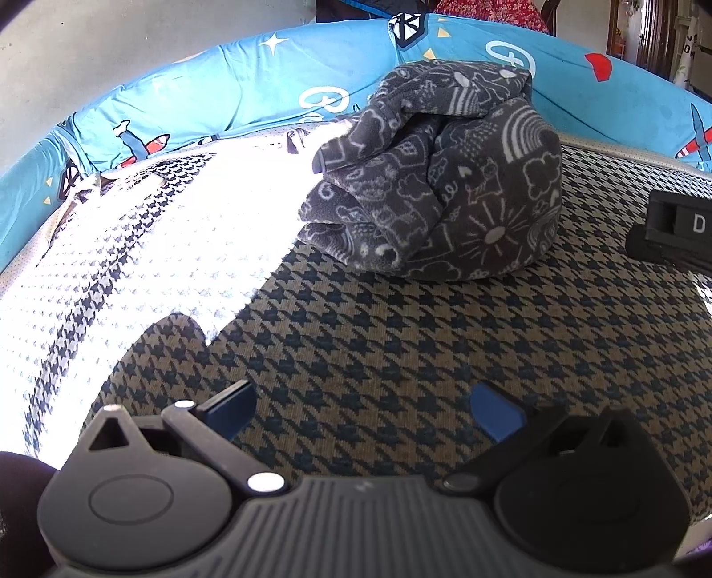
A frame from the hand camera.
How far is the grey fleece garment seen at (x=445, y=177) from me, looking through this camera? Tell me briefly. Estimated at 250 mm.
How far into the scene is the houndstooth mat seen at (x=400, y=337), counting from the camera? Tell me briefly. Close to 241 mm.
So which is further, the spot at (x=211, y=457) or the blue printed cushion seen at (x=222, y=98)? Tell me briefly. The blue printed cushion seen at (x=222, y=98).
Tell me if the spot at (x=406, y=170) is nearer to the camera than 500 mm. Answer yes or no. yes
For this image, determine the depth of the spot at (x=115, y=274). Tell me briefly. About 307 mm.
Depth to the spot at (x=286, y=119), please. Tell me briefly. Roughly 453 mm.
